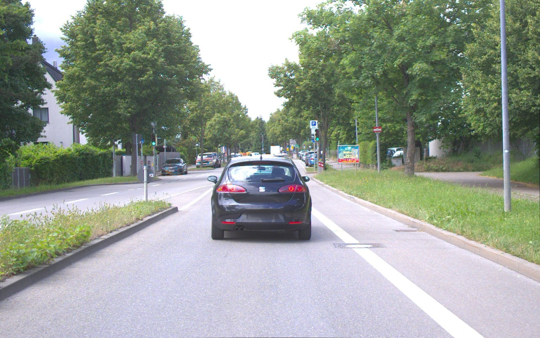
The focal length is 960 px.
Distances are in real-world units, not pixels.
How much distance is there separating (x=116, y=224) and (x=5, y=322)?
8126 millimetres

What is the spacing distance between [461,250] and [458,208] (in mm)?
6117

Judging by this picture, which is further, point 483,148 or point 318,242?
point 483,148

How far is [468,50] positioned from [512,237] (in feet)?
95.9

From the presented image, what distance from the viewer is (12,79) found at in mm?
46883

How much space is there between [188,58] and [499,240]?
45.9 m

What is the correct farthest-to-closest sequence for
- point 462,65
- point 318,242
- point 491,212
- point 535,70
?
point 462,65 > point 535,70 > point 491,212 > point 318,242

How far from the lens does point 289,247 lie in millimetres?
15768

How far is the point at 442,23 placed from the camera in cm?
4555

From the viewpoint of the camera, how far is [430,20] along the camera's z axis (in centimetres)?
4491

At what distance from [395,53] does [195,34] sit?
21896 mm

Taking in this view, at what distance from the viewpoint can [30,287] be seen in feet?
34.3

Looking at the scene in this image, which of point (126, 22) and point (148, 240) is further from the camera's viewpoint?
point (126, 22)

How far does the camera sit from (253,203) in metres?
15.5

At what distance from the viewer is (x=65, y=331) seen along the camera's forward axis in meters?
8.36

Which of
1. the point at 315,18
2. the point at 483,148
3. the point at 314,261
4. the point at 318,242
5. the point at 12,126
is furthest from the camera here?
the point at 483,148

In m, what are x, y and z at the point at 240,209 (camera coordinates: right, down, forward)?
(-0.45, 0.71, 15.52)

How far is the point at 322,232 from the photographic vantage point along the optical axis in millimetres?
18519

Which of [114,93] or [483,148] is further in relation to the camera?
[483,148]

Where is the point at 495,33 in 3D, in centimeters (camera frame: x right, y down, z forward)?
(928, -534, 3927)

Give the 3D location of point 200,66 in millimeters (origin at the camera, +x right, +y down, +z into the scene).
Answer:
(-4112, -6027, 58909)

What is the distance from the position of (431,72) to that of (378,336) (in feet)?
108

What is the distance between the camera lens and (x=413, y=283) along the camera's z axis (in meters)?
11.5
